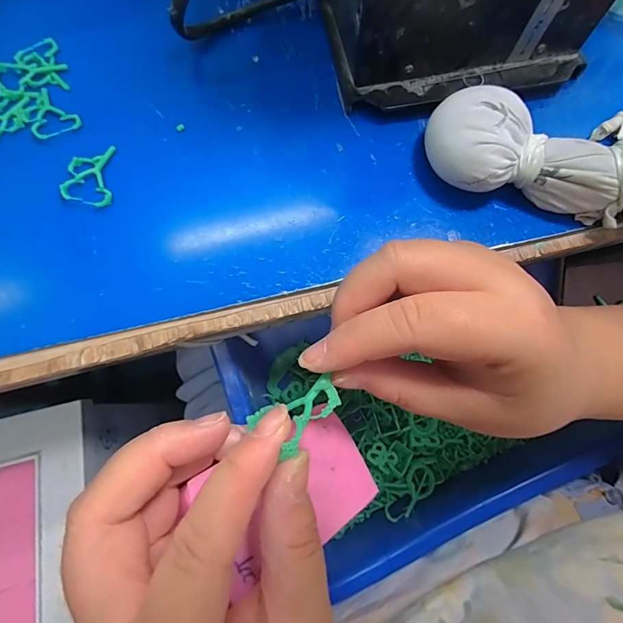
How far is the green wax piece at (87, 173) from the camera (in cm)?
22.7
